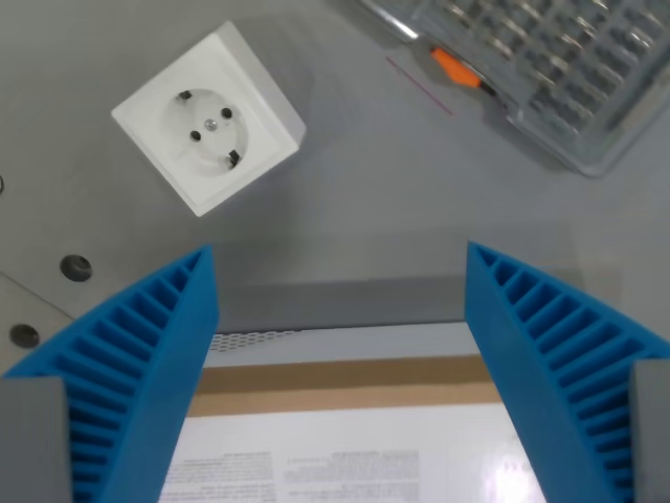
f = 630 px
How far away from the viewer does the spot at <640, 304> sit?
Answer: About 376 millimetres
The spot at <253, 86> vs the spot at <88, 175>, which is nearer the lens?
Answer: The spot at <253, 86>
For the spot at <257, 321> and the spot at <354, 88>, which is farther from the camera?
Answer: The spot at <257, 321>
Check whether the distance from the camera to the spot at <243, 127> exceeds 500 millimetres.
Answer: No
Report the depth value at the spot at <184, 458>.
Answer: About 347 millimetres
